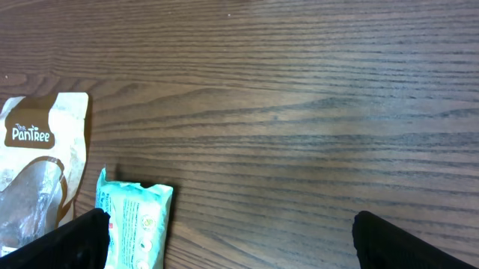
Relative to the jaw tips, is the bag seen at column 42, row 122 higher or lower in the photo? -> higher
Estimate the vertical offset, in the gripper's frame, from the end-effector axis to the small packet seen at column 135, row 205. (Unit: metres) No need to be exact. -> down by 0.07
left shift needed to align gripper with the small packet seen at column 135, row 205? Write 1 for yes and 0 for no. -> 1
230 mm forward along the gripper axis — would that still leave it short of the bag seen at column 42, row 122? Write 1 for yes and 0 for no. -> 0
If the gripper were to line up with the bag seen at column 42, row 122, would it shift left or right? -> left
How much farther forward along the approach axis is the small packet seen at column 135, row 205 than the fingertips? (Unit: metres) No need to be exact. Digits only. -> 0.08
